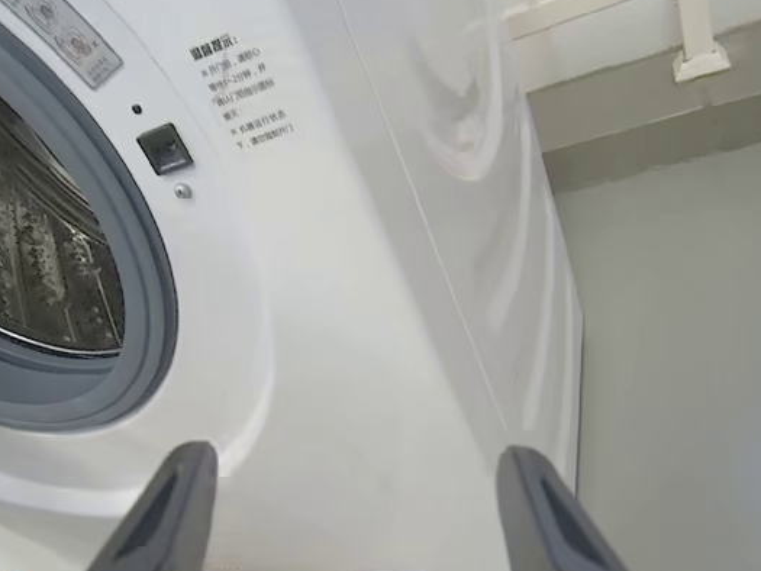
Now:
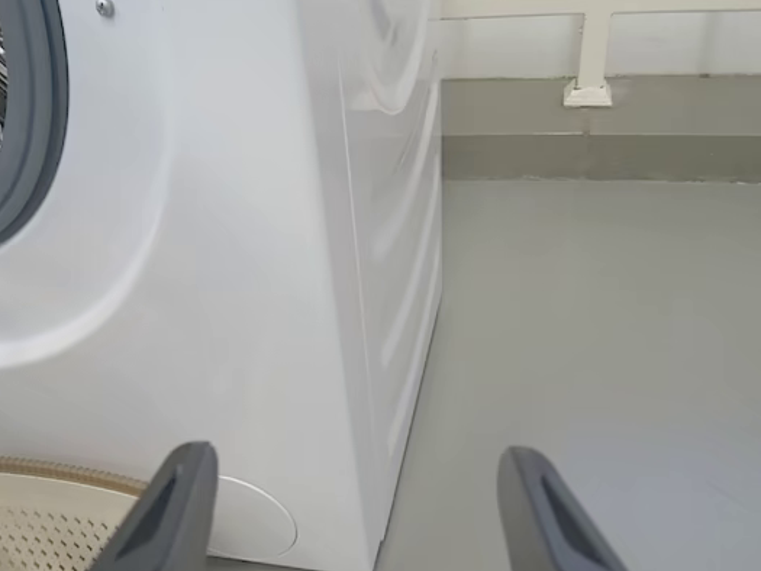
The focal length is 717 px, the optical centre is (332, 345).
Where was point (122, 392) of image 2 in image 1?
[281, 509]
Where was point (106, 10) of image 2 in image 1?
[184, 194]
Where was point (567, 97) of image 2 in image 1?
[678, 72]
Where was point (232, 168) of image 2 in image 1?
[327, 304]
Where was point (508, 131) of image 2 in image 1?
[622, 125]
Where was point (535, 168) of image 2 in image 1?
[662, 155]
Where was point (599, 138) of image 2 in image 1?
[724, 106]
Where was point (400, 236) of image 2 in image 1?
[520, 294]
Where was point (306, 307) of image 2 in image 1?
[431, 411]
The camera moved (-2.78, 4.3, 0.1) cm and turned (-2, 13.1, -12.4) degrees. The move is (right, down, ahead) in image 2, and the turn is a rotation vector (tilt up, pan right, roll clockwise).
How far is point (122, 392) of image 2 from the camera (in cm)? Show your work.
In image 1: (281, 509)
Lens distortion: small
With the camera's turn undone = (281, 509) rotated by (2, -13.1, 12.4) degrees = (79, 457)
Parallax in y = 457 - 392 = 65 px
Pixels from centre = 457 - 345 = 112 px
Depth = (focal length * move down - pixels from centre * move ahead) / parallax = (717 * 4.3 - 112 * 0.1) / 65 = (3083.1 - 11.2) / 65 = 3071.9 / 65 = 47.3 cm
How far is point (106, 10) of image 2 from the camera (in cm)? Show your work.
In image 1: (184, 194)
Lens distortion: small
With the camera's turn undone = (184, 194) rotated by (2, -13.1, 12.4) degrees = (44, 106)
Parallax in y = 106 - 10 = 96 px
Pixels from centre = 106 - 345 = -239 px
Depth = (focal length * move down - pixels from centre * move ahead) / parallax = (717 * 4.3 - (-239) * 0.1) / 96 = (3083.1 - (-23.9)) / 96 = 3107 / 96 = 32.4 cm
